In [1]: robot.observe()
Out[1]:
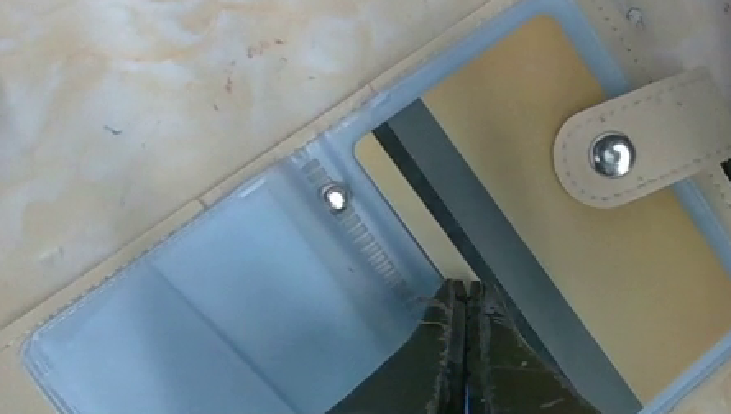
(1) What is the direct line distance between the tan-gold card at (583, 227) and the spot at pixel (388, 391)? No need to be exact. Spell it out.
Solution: Three inches
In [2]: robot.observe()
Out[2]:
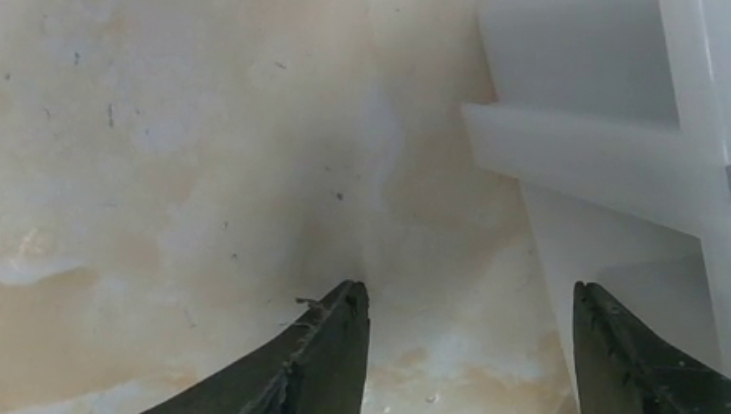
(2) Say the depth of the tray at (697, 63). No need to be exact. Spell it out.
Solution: Three inches
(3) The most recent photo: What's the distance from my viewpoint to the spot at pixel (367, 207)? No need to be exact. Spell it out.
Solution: Six inches
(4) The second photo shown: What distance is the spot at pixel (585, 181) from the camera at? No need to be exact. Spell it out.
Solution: Four inches
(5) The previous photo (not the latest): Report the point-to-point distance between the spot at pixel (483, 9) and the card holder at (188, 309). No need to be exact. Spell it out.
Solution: Four inches
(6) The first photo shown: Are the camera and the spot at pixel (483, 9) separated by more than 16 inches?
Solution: Nope
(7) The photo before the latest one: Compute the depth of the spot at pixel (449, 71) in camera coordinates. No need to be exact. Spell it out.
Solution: Six inches
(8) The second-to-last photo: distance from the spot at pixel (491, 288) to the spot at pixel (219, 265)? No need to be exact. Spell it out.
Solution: Two inches
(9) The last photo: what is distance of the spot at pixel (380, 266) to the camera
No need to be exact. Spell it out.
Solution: Six inches
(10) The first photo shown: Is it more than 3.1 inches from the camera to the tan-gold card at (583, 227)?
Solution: Yep
